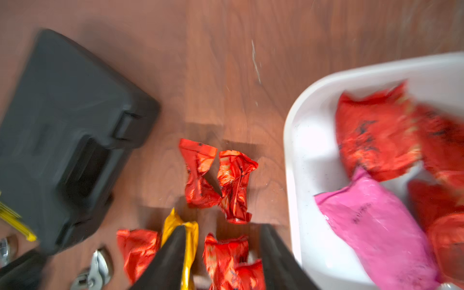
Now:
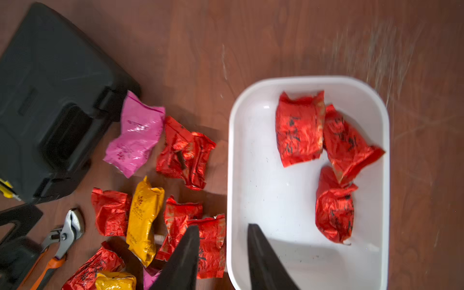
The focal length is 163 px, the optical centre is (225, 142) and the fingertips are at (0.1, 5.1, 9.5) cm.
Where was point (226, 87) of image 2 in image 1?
[261, 91]
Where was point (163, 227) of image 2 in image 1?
[204, 269]
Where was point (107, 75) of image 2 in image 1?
[123, 97]
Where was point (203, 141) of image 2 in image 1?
[241, 160]
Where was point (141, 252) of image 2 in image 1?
out of view
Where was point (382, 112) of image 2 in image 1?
out of view
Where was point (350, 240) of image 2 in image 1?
out of view
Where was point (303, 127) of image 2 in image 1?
[382, 132]
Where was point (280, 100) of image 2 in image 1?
[341, 102]
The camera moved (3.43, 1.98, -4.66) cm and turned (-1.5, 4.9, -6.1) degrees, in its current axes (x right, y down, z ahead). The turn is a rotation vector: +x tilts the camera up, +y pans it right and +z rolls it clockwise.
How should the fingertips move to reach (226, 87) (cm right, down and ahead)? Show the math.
In image 1: (261, 91)
Lens distortion: small
Corrected for the turn = (261, 91) rotated by (1.5, -4.9, 6.1) degrees = (252, 91)
Shift in x = 252 − 226 = 26 px
Pixels from centre = 252 − 225 = 27 px
Depth = (focal length × move right − pixels from centre × move ahead) ÷ shift = (163 × 3.43 − 27 × (-4.66)) ÷ 26 = (559.09 − (-125.82)) ÷ 26 = 684.91 ÷ 26 = 26.3 cm
Right of the camera ≈ 0.2 cm
Down from the camera ≈ -8.4 cm
From the fingertips = (right, down, depth) − fingertips = (0.2, -8.4, 26.3) − (0.1, 5.1, 9.5) = (0.1, -13.5, 16.8) cm
Between the fingers? no
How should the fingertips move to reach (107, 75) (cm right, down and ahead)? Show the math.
In image 1: (123, 97)
Lens distortion: small
Corrected for the turn = (123, 97) rotated by (1.5, -4.9, 6.1) degrees = (108, 77)
Shift in y = 77 − 75 = 2 px, too small to triangulate
Depth by eye ≈ 22.6 cm
Right of the camera ≈ -16.3 cm
Down from the camera ≈ -8.8 cm
From the fingertips = (right, down, depth) − fingertips = (-16.3, -8.8, 22.6) − (0.1, 5.1, 9.5) = (-16.4, -13.9, 13.1) cm
Between the fingers? no
